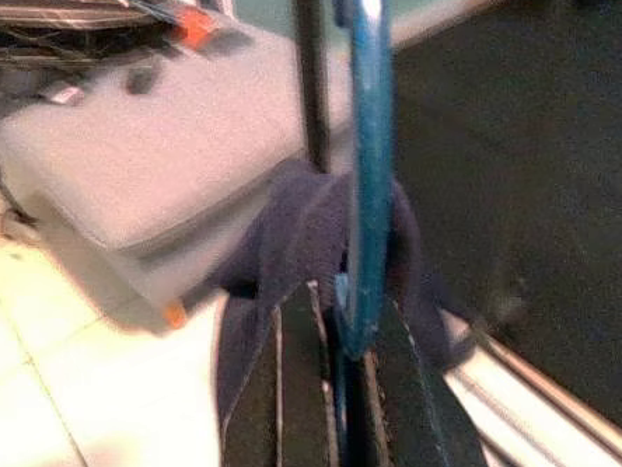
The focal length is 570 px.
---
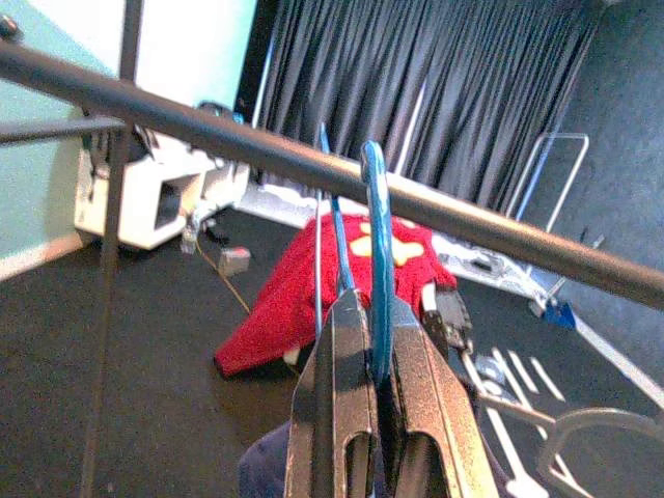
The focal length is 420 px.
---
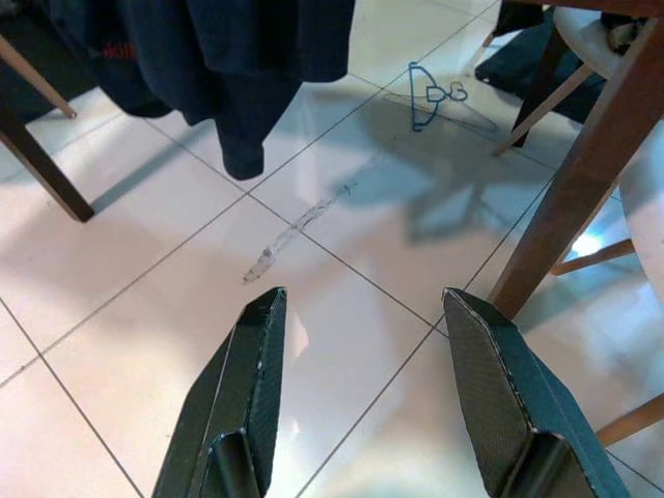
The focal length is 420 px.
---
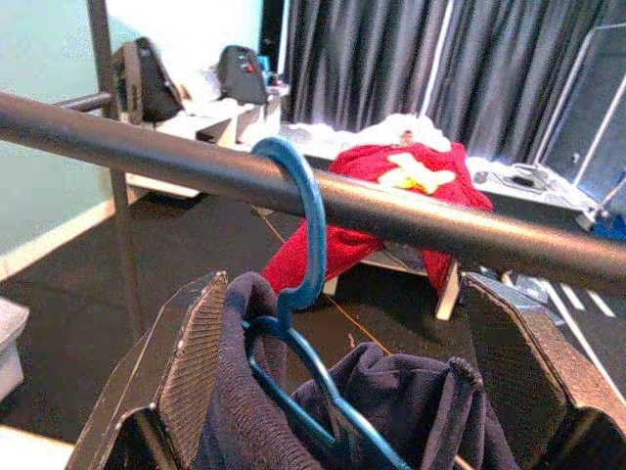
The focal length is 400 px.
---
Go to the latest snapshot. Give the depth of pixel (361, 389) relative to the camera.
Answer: 0.188m
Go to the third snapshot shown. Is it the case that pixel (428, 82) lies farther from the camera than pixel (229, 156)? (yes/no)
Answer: yes
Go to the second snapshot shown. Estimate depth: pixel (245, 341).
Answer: 1.298m
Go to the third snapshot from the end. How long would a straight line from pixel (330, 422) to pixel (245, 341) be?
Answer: 1.290m
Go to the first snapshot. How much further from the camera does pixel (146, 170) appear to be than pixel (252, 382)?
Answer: 0.766m
